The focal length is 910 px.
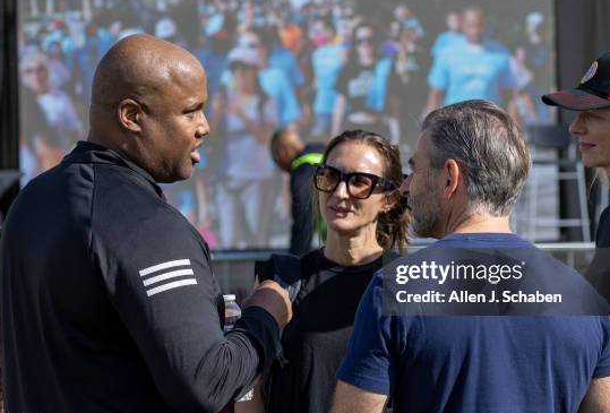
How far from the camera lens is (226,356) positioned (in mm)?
1677

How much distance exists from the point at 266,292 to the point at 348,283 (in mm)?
676

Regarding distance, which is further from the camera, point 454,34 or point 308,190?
point 454,34

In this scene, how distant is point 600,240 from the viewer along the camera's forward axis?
246cm

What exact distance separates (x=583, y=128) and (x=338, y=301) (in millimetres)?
828

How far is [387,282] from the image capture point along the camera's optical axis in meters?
1.66

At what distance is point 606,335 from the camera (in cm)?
177

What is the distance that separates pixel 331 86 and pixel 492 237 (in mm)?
7433

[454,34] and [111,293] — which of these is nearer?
[111,293]

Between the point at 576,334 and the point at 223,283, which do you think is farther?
the point at 223,283

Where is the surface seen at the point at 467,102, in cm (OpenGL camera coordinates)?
(33, 21, -183)

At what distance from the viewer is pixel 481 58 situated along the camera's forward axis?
914 centimetres

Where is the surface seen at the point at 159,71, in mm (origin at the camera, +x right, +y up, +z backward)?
(-290, 268, -1804)

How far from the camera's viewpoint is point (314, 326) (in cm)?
245

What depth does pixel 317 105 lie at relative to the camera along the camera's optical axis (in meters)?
9.00

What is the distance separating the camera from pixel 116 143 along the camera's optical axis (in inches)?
71.9

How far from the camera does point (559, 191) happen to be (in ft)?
30.6

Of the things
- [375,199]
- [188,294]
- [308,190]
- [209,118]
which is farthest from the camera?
[209,118]

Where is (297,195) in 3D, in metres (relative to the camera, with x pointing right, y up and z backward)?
(-0.04, 0.06, -4.59)

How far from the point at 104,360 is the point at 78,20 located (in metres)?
7.70

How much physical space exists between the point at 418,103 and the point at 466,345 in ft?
25.0

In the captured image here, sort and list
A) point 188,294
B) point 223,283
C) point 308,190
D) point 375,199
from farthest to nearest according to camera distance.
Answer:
1. point 223,283
2. point 308,190
3. point 375,199
4. point 188,294

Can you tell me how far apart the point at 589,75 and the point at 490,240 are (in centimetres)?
103
